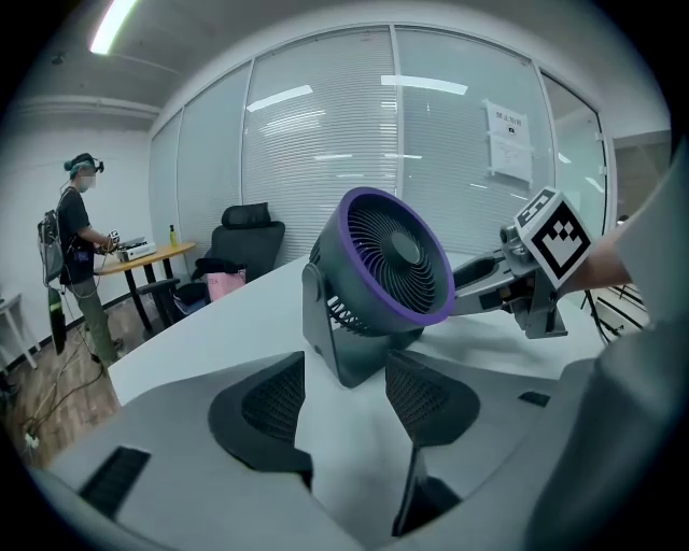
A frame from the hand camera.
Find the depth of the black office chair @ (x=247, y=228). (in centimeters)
The black office chair @ (x=247, y=228) sits about 95.8 cm away.

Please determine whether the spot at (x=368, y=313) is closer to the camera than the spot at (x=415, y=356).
no

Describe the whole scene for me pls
A dark fan with a purple rim sits on a white table in front of the gripper, and a second gripper with a black-and-white marker is next to it on the right. Behind the table are a black office chair and glass partitions with blinds. On the left, someone wearing a headset and a backpack stands at a small wooden table.

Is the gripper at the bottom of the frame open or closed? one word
Open

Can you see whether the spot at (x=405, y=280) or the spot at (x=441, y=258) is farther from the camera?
The spot at (x=441, y=258) is farther.

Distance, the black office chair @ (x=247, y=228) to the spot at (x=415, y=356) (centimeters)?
Straight line: 117.0 cm.

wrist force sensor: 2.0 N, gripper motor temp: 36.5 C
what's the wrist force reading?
The wrist force sensor reads 2.0 N.

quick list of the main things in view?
Desk fan, grippers, white table, office chair, person, small wooden table, glass partition

